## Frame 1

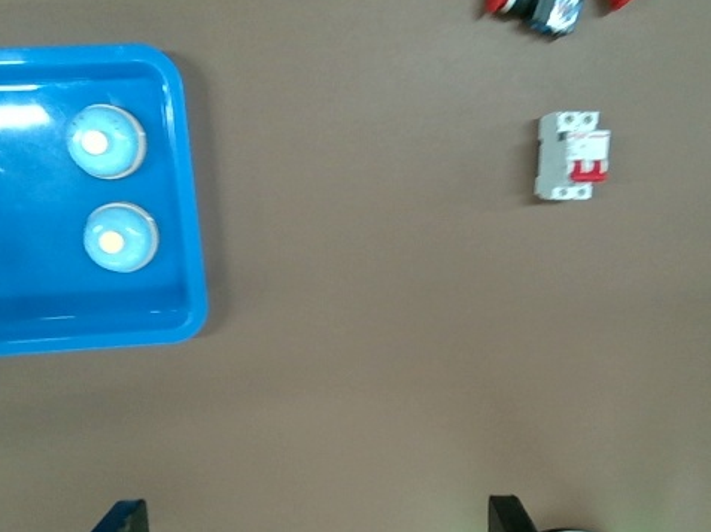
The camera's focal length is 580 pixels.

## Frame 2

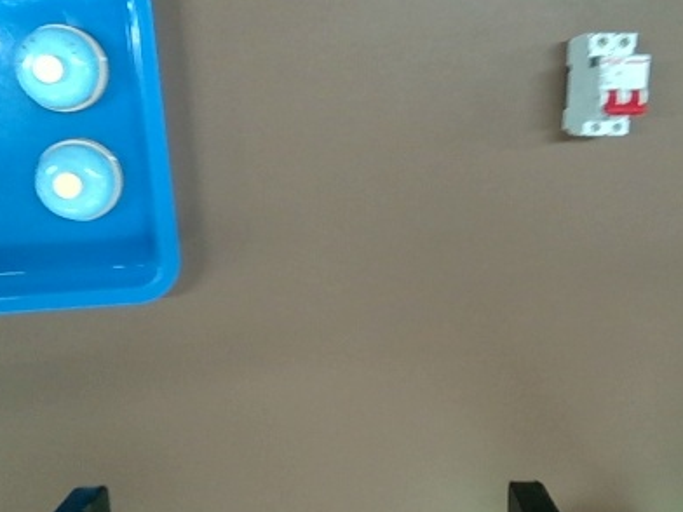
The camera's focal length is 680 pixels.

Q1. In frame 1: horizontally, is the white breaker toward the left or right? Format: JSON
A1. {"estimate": "right"}

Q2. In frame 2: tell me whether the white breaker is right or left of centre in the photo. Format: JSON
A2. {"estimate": "right"}

